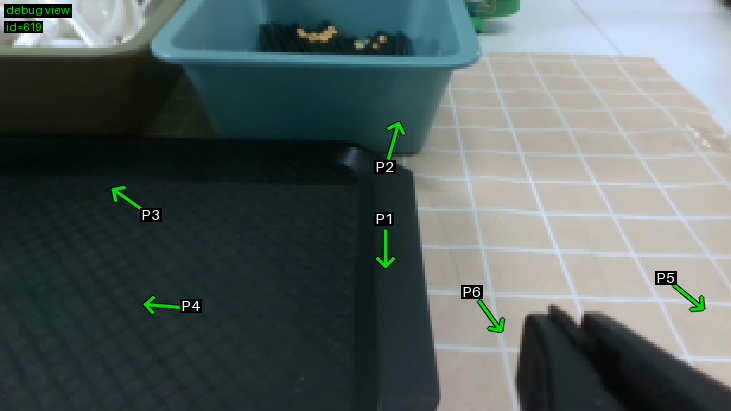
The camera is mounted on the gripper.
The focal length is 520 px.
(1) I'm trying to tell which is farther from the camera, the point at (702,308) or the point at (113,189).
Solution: the point at (113,189)
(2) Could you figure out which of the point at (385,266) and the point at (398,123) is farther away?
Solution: the point at (398,123)
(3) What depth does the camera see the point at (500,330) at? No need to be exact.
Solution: 11 inches
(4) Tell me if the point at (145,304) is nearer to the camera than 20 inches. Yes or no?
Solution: yes
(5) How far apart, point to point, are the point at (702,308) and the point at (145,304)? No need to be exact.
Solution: 12 inches
